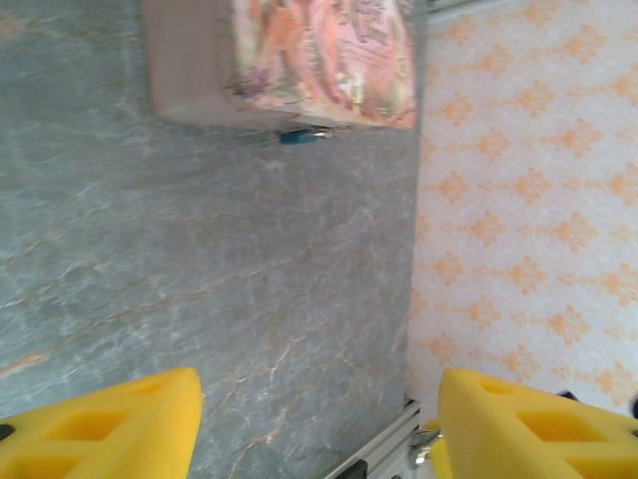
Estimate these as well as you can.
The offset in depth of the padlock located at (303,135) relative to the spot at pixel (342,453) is -162 mm.
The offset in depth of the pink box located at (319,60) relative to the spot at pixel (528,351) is -352 mm.
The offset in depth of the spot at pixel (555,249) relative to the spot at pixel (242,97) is 391 mm.
